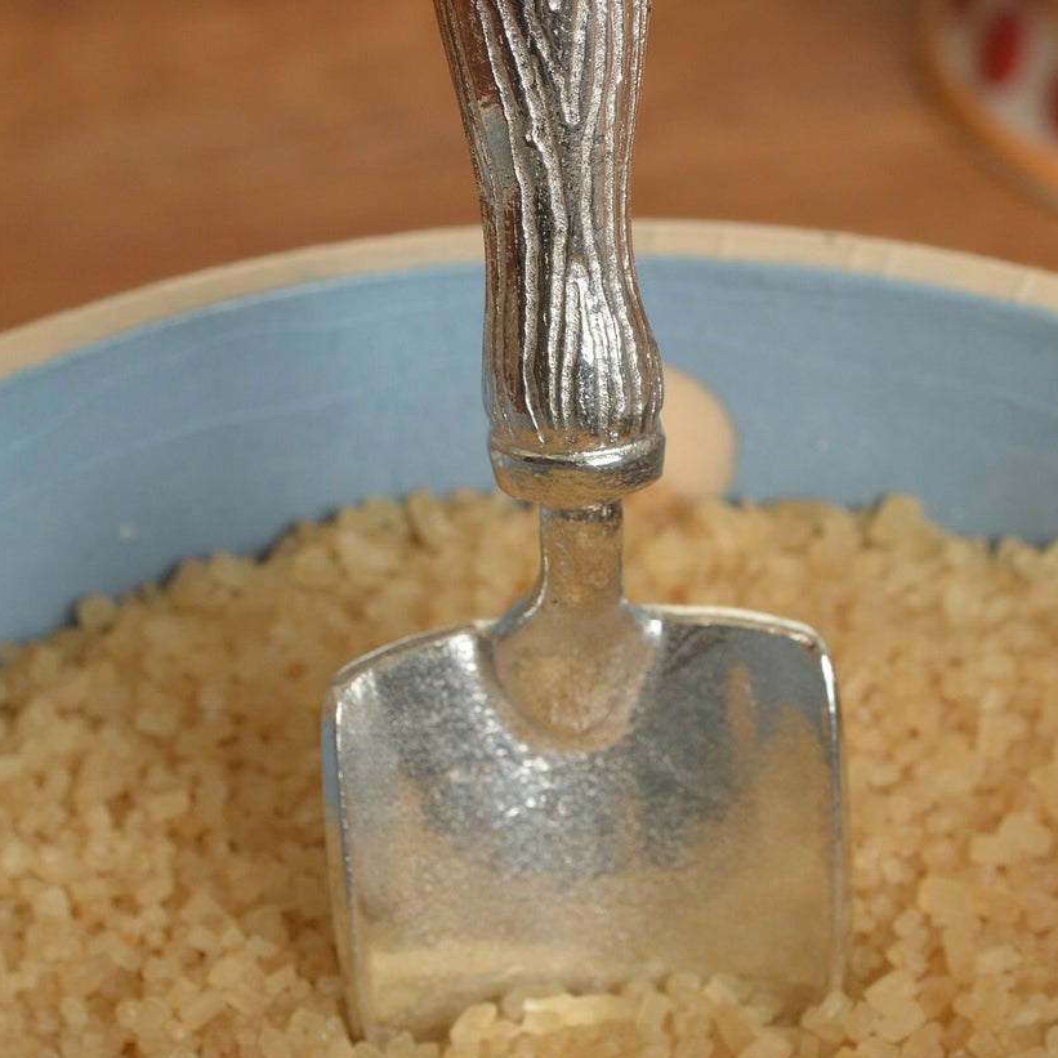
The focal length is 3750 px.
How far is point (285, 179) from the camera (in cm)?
35.8
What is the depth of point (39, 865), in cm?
25.6
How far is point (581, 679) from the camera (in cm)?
24.2
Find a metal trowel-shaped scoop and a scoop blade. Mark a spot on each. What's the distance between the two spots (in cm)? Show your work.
Metal trowel-shaped scoop: pixel (576, 686), depth ≈ 24.2 cm
Scoop blade: pixel (588, 824), depth ≈ 24.8 cm
Gap across the image ≈ 1.0 cm
Depth gap = 24.8 − 24.2 = 0.6 cm
Distance = √(gap across the image² + depth gap²) = √(1.0² + 0.6²) = 1.2 cm
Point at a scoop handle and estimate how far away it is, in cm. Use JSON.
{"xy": [550, 111], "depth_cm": 21.3}
